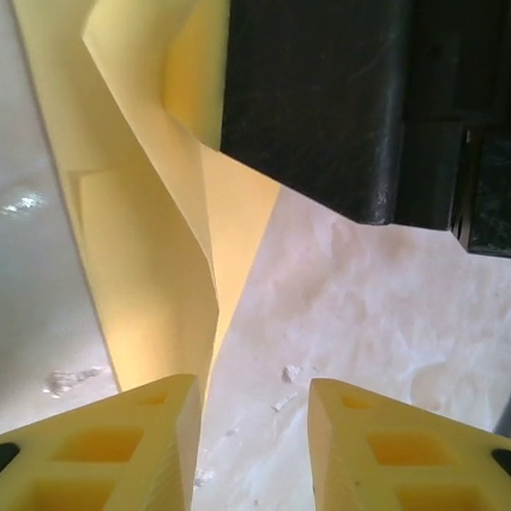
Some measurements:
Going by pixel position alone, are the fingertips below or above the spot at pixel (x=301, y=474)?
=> Above.
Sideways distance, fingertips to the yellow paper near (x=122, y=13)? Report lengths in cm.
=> 3.7cm to the left.
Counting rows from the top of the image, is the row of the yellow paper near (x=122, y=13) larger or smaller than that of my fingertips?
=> Smaller.
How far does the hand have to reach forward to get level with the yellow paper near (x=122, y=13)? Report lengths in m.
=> 0.073m.
